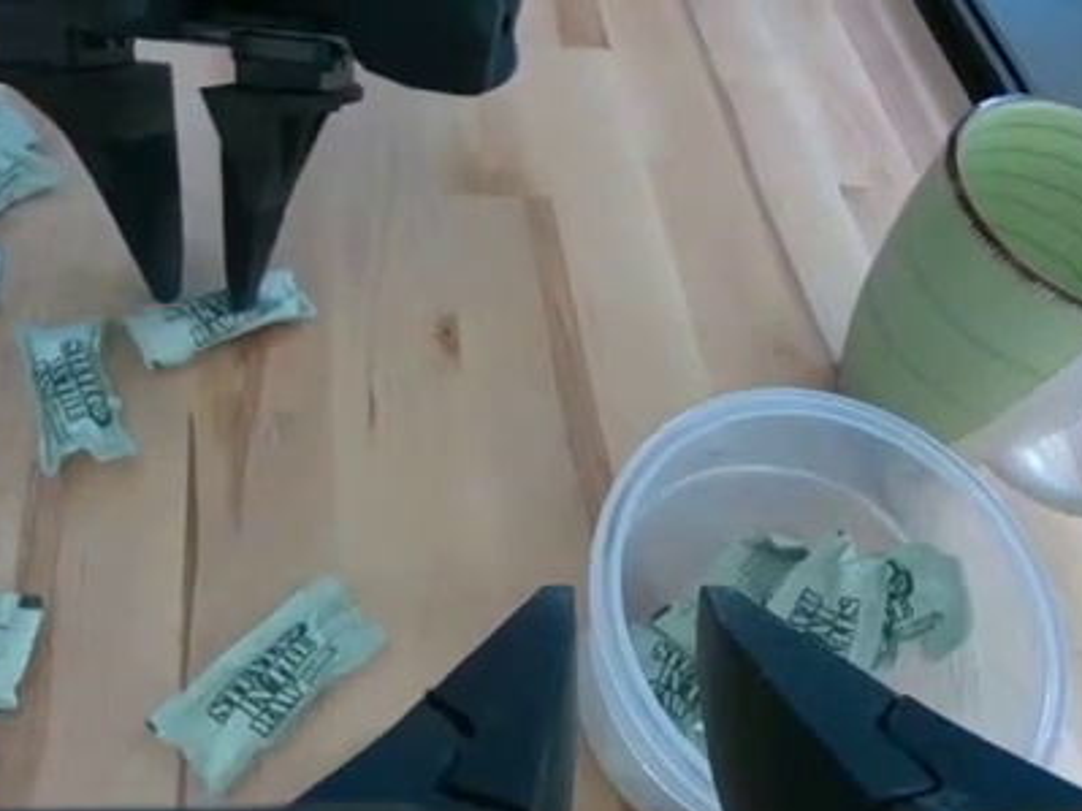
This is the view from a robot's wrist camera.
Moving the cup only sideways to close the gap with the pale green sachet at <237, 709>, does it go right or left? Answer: Left.
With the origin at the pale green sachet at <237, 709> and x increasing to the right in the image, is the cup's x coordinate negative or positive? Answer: Positive.
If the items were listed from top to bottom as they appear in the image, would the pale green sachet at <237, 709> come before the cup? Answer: No.
